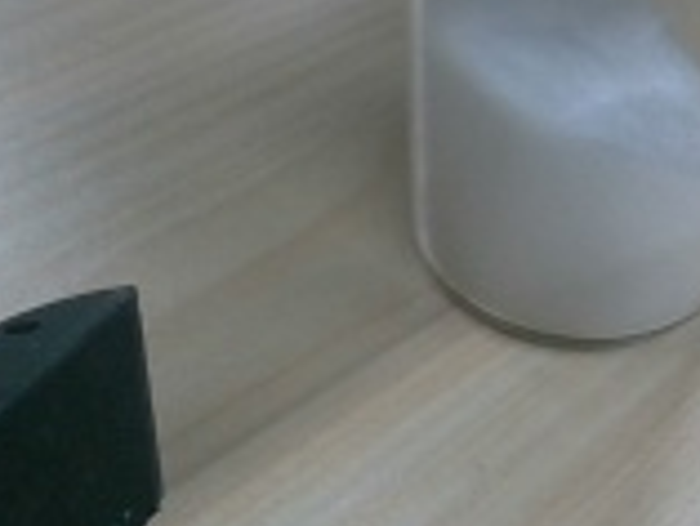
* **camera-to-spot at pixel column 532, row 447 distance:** 16.3 cm
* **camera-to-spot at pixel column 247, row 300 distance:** 19.2 cm
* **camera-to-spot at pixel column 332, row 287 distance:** 19.3 cm
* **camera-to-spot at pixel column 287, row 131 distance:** 22.8 cm
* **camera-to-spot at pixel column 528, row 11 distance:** 14.1 cm
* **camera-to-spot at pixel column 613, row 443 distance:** 16.3 cm
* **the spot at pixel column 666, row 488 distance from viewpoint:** 15.6 cm
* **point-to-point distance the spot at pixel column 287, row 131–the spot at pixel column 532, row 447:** 10.0 cm
